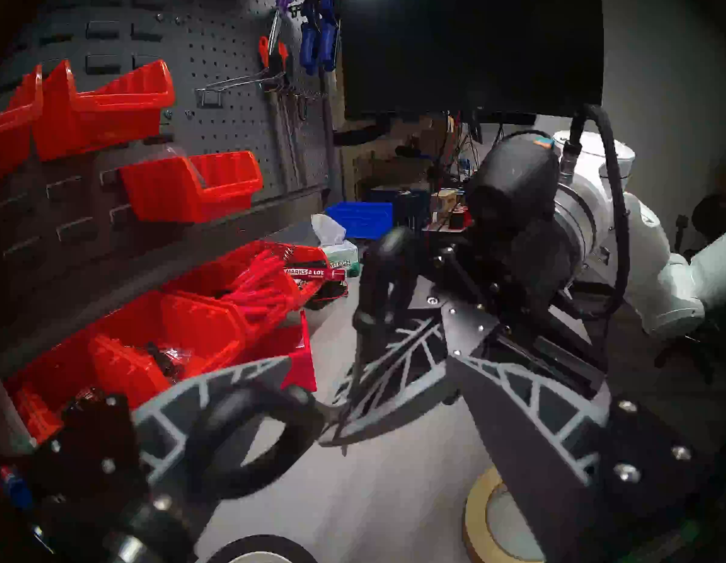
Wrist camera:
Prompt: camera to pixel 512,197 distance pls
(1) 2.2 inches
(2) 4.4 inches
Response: (2) 4.4 inches

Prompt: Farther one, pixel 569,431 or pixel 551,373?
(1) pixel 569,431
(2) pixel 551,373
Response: (2) pixel 551,373

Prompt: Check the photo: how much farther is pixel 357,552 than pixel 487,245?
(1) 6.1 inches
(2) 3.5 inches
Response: (2) 3.5 inches

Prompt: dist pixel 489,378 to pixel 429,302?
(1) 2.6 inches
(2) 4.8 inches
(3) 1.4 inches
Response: (1) 2.6 inches

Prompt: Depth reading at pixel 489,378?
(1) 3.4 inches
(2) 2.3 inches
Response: (1) 3.4 inches

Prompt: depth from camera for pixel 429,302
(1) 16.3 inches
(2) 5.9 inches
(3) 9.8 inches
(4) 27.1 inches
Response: (2) 5.9 inches

